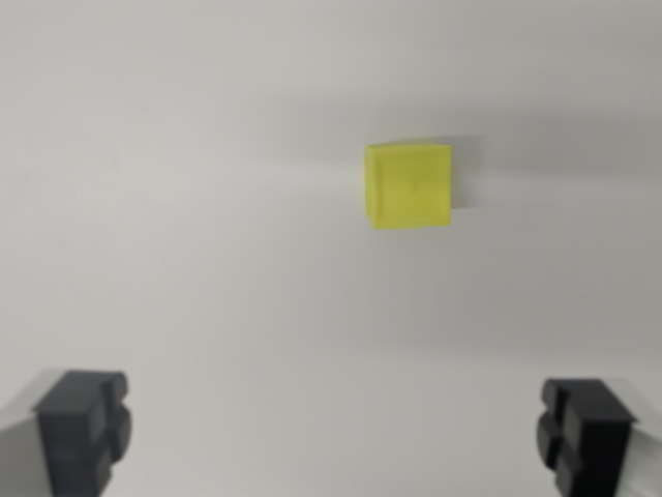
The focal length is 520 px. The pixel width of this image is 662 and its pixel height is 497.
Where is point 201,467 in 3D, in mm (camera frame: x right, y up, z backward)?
(-121, -191, -463)

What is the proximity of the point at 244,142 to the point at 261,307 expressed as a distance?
0.132m

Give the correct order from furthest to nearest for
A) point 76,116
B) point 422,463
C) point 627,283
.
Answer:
point 422,463 > point 627,283 > point 76,116

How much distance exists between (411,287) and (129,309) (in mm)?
230

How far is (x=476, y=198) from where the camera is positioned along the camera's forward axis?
41.2cm

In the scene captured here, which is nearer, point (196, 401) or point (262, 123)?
point (262, 123)

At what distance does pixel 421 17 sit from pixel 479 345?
26.3 centimetres

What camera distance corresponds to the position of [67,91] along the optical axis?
1.270 ft

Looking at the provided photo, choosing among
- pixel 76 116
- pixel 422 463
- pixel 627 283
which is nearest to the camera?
pixel 76 116

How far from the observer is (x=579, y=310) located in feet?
1.434

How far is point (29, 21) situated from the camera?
37.6 cm

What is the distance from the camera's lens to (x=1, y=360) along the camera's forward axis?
0.434 meters

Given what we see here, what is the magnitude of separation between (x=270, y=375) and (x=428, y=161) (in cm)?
22.3

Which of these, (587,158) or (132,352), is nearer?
(587,158)

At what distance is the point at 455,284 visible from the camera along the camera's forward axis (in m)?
0.429

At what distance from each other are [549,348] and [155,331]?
32.9cm

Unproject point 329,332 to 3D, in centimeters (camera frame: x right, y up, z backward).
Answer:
(-0.8, -6.9, -43.6)

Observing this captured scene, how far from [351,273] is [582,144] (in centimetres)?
20.4

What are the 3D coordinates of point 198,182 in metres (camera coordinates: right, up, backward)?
(-0.108, 0.052, -0.404)

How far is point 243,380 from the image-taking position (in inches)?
17.51

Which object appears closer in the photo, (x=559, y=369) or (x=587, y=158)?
(x=587, y=158)

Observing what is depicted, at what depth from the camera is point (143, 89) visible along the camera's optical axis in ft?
1.271

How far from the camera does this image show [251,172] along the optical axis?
15.86 inches
